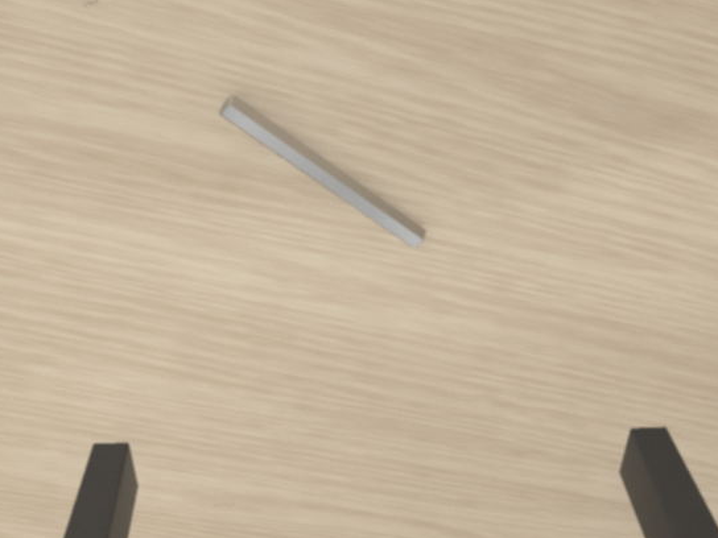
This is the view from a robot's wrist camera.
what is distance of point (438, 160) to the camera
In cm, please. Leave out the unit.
21.9
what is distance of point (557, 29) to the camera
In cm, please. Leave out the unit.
20.1
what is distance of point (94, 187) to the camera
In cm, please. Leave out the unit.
21.6
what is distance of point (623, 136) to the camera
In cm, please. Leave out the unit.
21.9
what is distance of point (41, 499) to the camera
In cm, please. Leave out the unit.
28.3
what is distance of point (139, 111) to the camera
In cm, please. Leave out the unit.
20.5
